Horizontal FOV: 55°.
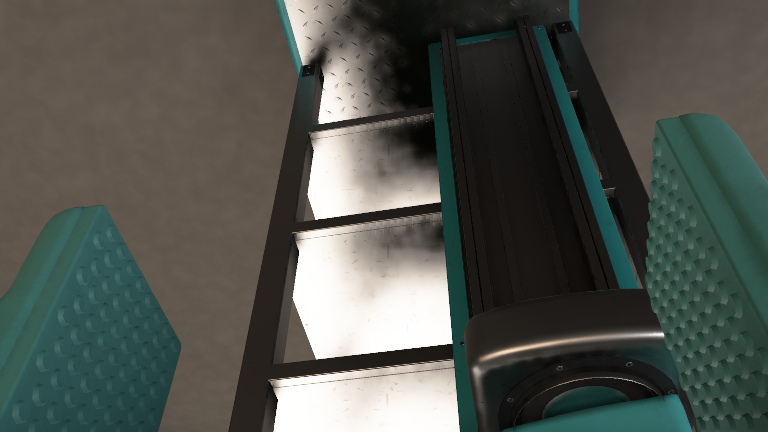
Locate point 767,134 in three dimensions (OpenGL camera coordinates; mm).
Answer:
(894, 190, -1708)

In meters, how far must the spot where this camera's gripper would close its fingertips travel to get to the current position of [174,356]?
0.049

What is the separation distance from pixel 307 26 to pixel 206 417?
153.5 centimetres

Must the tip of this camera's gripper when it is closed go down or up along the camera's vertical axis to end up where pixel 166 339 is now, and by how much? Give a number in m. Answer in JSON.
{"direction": "down", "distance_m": 0.018}

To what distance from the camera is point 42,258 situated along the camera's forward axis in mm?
114

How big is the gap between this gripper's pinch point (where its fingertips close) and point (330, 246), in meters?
0.937

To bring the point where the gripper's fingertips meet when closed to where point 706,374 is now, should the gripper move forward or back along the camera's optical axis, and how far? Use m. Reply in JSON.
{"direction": "back", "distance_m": 0.028}

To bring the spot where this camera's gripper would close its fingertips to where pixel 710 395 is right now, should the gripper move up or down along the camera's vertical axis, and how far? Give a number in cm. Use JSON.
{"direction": "down", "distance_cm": 2.0}

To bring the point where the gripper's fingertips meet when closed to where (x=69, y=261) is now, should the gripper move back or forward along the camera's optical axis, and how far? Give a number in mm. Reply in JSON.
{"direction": "back", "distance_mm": 18}

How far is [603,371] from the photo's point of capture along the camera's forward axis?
20.55 inches

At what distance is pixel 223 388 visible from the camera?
2339 millimetres

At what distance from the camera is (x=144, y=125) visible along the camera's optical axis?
1706 mm

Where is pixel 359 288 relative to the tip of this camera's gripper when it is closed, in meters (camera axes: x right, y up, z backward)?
(-0.038, -0.105, -0.988)

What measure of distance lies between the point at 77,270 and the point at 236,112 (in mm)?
1614

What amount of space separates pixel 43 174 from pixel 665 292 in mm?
1900

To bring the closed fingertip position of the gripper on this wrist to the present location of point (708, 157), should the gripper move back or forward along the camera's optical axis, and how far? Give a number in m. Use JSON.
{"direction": "back", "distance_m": 0.028}

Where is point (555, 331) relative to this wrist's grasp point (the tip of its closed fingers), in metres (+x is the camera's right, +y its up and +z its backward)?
(0.121, -0.076, -0.388)

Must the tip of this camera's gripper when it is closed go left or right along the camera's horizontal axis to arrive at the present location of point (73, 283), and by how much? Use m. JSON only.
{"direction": "left", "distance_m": 0.048}

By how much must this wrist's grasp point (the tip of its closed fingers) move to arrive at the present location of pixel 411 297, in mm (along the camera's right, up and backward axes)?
(42, -120, -999)

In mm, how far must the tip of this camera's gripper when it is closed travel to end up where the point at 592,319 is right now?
422
